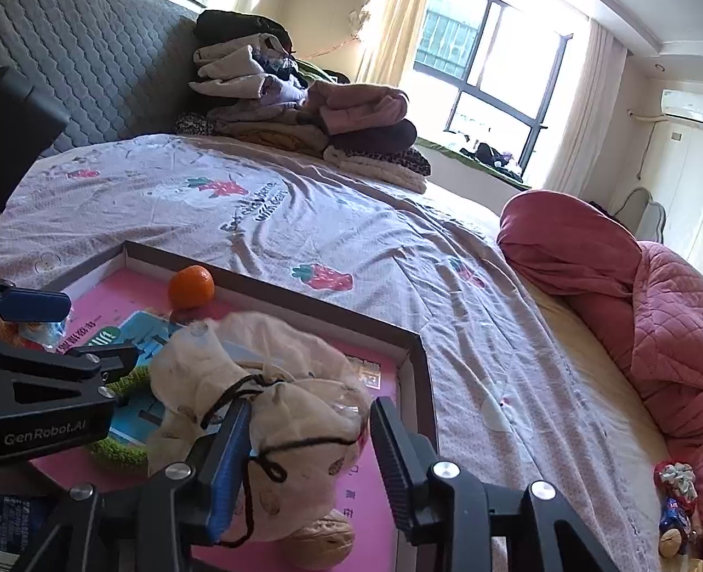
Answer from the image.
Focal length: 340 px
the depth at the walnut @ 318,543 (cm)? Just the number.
11.2
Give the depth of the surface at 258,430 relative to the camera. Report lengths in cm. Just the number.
10.0
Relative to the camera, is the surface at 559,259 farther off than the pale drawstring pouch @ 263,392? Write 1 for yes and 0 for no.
1
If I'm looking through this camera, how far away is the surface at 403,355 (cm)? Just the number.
29.4
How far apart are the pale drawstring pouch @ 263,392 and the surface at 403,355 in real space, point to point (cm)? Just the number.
20.1
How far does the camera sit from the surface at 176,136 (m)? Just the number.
0.857
